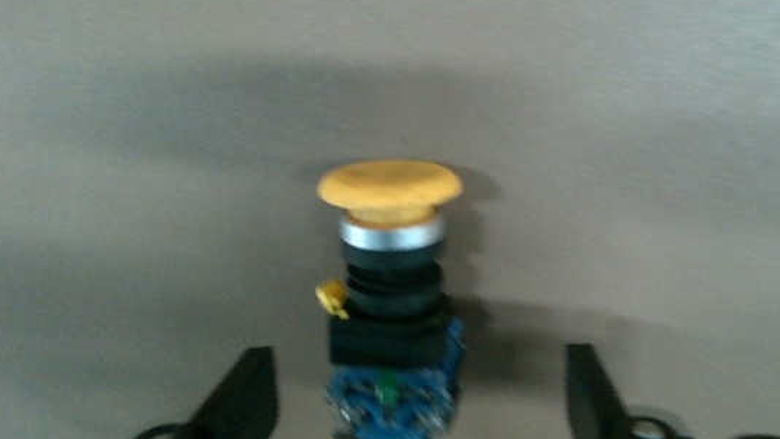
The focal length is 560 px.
### Does the hand have to go higher or lower in its camera image to point at the button seen at x=390, y=291?
Up.

### Which side of the fingers is the button seen at x=390, y=291 on, and how far over?
Left: 0.008 m.

